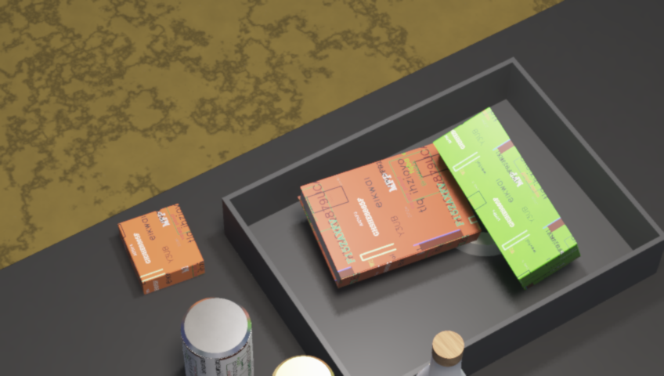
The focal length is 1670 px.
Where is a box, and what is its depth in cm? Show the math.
Position in the image: (507, 199)
Endpoints: (462, 125), (554, 272)
Size in pixels = √((554 − 462)² + (272 − 125)²) = 173 px
Physical size ≈ 19.4 cm
Depth = focal length × physical size / size in pixels = 1670 × 19.4 / 173 = 187.3 cm
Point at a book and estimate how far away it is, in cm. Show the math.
Position in the image: (387, 215)
Endpoints: (316, 238), (460, 188)
Size in pixels = √((460 − 316)² + (238 − 188)²) = 152 px
Physical size ≈ 17.6 cm
Depth = focal length × physical size / size in pixels = 1670 × 17.6 / 152 = 193.4 cm
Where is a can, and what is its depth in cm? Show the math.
Position in the image: (217, 338)
Endpoints: (182, 336), (251, 336)
Size in pixels = 251 − 182 = 69 px
Physical size ≈ 7.2 cm
Depth = focal length × physical size / size in pixels = 1670 × 7.2 / 69 = 174.3 cm
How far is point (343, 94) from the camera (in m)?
3.121
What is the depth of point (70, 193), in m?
2.986
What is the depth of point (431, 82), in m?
2.068
